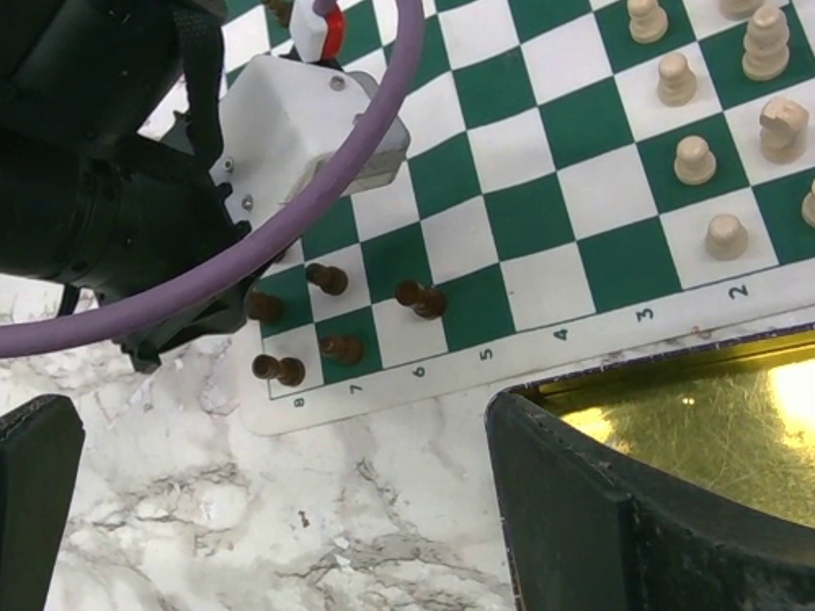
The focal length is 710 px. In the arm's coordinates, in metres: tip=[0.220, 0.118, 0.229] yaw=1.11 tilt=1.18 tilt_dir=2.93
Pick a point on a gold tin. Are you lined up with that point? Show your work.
Gold tin: pixel (753, 417)
Where the gripper would land if it went straight down: (546, 454)
Offset right in the image ≈ 0.085 m
Offset up in the image ≈ 0.011 m
Image right, in the arm's axes = (cos(yaw), sin(yaw)) = (cos(1.11), sin(1.11)) = (0.445, 0.896)
Image up, in the arm's axes = (-sin(yaw), cos(yaw)) = (-0.896, 0.445)
Move = offset right × image right + offset up × image up = 0.085 × (0.445, 0.896) + 0.011 × (-0.896, 0.445) = (0.028, 0.081) m
Goal = tip + move = (0.220, 0.118) + (0.028, 0.081) = (0.248, 0.199) m
Length of the move = √(0.028² + 0.081²) = 0.086 m
Lined up (within 0.02 m)? 0.086 ≥ 0.02, so no
